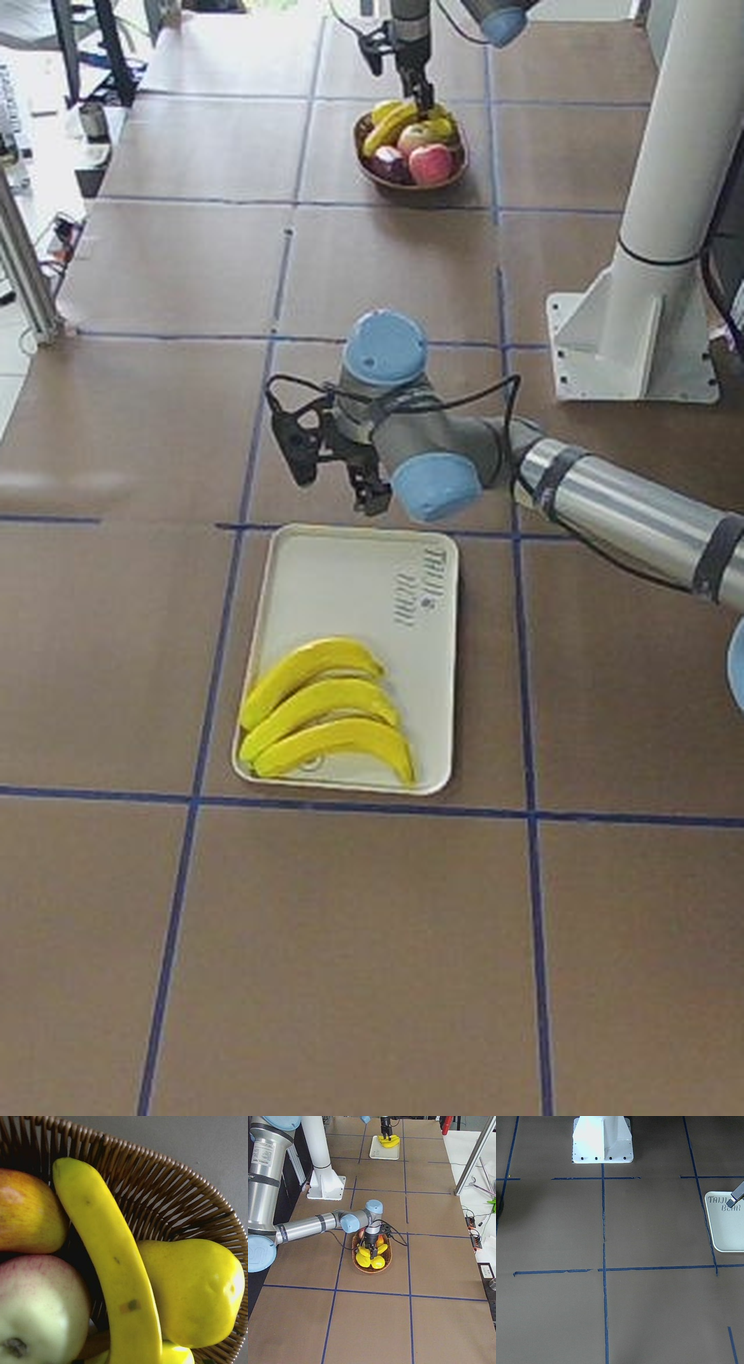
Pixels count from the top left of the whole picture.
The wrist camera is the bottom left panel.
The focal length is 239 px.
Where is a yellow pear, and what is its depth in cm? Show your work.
Position in the image: (197, 1291)
Endpoints: (185, 1240), (214, 1344)
Apparent size = √((214 - 185)² + (1344 - 1240)²) = 108 px
Actual size ≈ 7.1 cm
Distance from the camera = focal length × actual size / apparent size = 239 × 7.1 / 108 = 15.7 cm
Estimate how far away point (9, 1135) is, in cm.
15.6
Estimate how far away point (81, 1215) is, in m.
0.137
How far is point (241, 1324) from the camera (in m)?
0.199
